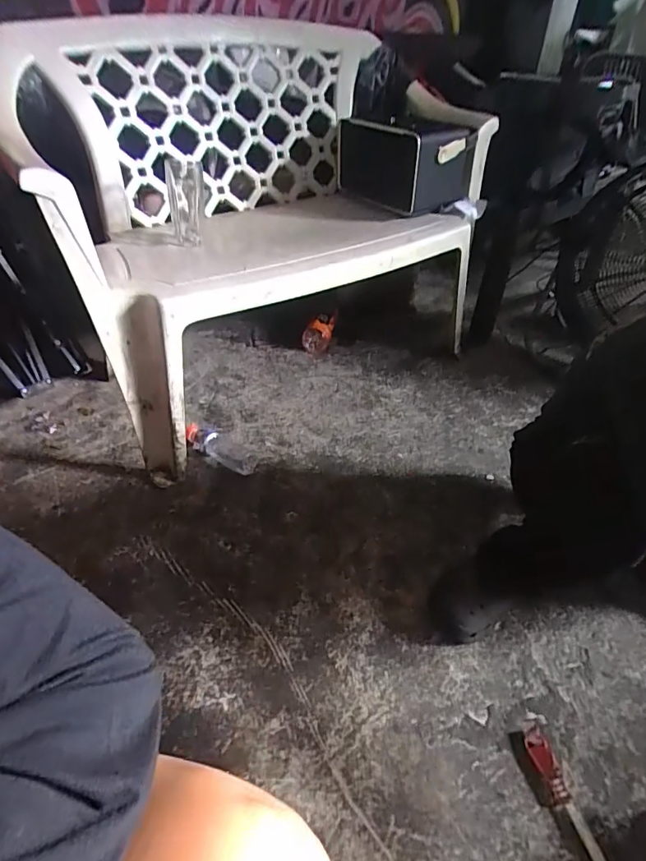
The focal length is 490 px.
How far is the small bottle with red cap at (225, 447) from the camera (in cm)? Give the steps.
Endpoints: (185, 432), (255, 468)
True span ≈ 18.8 cm
Span in pixels = √((255 − 185)² + (468 − 432)²) = 79 px
Distance from the camera = focal length × true span ÷ span in pixels = 490 × 18.8 ÷ 79 = 116.6 cm
